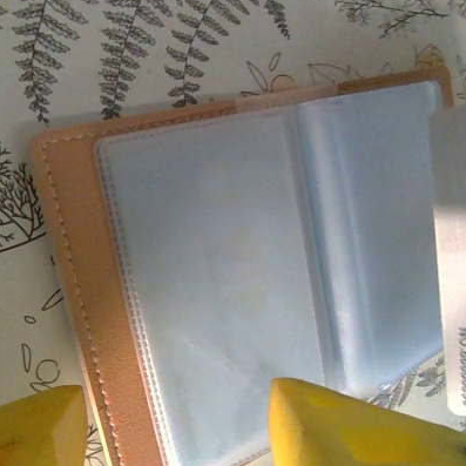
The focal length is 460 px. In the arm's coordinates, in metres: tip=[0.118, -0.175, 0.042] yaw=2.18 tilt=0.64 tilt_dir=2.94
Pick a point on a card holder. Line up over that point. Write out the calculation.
Card holder: pixel (189, 306)
Going straight down, the gripper lands at: (131, 371)
Offset right in the picture: about 0.016 m
Offset up in the picture: about 0.016 m
Picture right, in the arm's axes = (cos(yaw), sin(yaw)) = (cos(2.18), sin(2.18)) = (-0.572, 0.820)
Picture up, in the arm's axes = (-sin(yaw), cos(yaw)) = (-0.820, -0.572)
Move = offset right * picture right + offset up * picture up = 0.016 * (-0.572, 0.820) + 0.016 * (-0.820, -0.572) = (-0.022, 0.004) m
Target = tip + move = (0.118, -0.175) + (-0.022, 0.004) = (0.096, -0.171) m
Distance to move = sqrt((-0.022)^2 + 0.004^2) = 0.022 m
Already lined up (within 0.02 m)? 0.022 >= 0.02, so no
